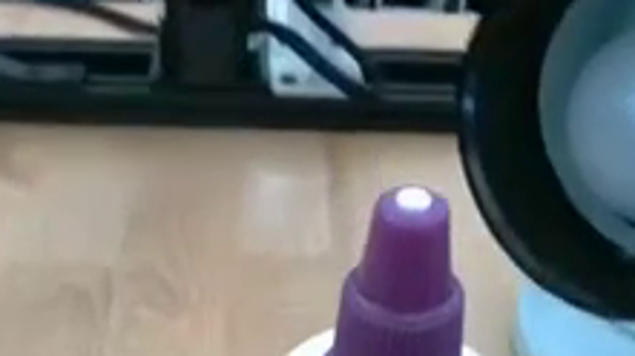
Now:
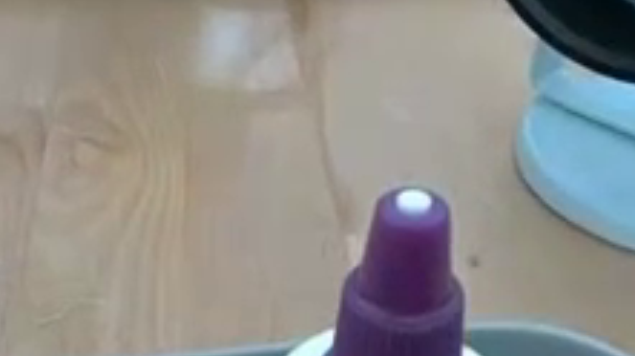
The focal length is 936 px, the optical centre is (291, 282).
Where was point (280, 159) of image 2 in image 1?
[308, 324]
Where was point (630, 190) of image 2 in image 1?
out of view
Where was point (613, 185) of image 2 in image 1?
out of view
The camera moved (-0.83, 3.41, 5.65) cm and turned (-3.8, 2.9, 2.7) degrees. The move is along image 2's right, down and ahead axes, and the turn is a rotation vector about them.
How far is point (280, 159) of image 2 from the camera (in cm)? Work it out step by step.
Same point in image 1: (308, 324)
Lens distortion: small
Without the rotation = (308, 324) rotated by (3.8, -2.9, -2.7) degrees = (261, 262)
Disparity in y = 262 - 159 = 103 px
Pixels from centre = 262 - 282 = -20 px
Depth = (focal length · move down - pixels from centre · move ahead) / disparity = (936 · 3.41 - (-20) · 5.65) / 103 = (3191.76 - (-113)) / 103 = 3304.76 / 103 = 32.1 cm
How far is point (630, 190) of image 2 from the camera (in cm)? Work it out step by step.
Same point in image 1: out of view, so can't triangulate
Estimated depth ≈ 29.2 cm
